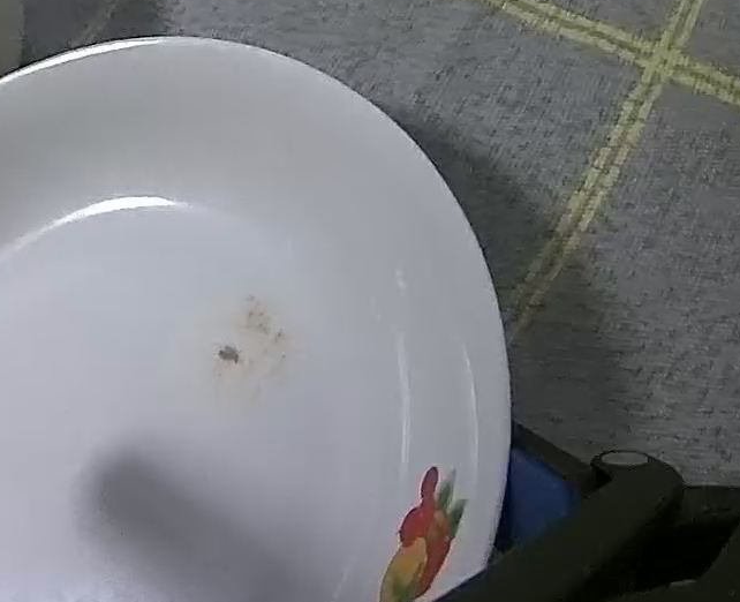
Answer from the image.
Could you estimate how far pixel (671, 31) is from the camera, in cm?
18.7 centimetres.
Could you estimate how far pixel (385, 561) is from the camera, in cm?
13.4 centimetres.
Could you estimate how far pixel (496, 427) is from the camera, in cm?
11.8 centimetres.
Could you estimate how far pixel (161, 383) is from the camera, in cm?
16.3 centimetres.
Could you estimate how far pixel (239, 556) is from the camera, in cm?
14.7 centimetres.
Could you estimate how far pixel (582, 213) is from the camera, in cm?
17.7 centimetres.
